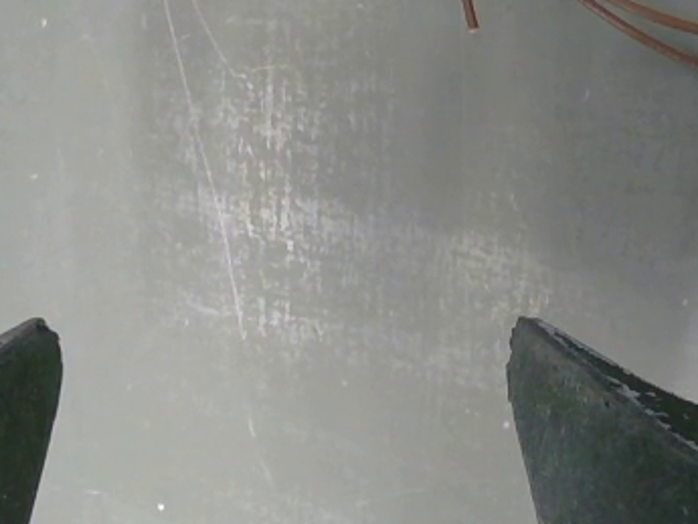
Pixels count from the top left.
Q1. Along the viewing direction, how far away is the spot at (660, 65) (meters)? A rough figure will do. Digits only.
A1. 0.17

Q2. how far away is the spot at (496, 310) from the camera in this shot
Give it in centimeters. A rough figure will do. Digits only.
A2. 20

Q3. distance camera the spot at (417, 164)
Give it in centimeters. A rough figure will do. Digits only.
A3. 20

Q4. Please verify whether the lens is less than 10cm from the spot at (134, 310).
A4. no

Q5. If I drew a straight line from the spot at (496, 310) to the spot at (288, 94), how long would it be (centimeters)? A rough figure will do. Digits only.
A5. 8

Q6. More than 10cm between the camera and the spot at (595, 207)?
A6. yes

